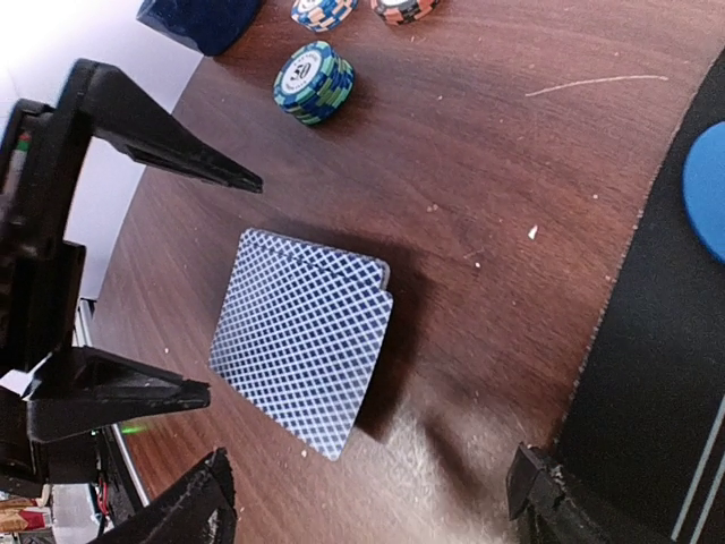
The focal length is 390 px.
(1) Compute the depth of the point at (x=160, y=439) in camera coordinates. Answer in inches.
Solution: 8.8 inches.
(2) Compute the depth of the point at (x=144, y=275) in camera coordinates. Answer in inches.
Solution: 11.2 inches.
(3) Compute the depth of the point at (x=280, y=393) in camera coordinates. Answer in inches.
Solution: 5.6 inches.
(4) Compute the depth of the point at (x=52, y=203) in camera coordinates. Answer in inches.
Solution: 3.8 inches.
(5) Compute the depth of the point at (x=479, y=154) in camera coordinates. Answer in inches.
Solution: 5.2 inches.
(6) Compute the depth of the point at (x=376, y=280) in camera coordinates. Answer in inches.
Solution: 5.0 inches.
